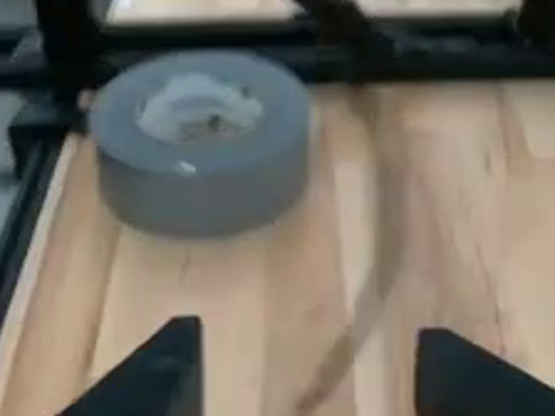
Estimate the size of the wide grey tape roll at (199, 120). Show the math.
Real span ≈ 12.3 cm
Edges: (97, 144), (308, 144)
Span in pixels = 308 − 97 = 211 px
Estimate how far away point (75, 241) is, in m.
0.48
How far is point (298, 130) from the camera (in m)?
0.47
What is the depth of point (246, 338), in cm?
41.6
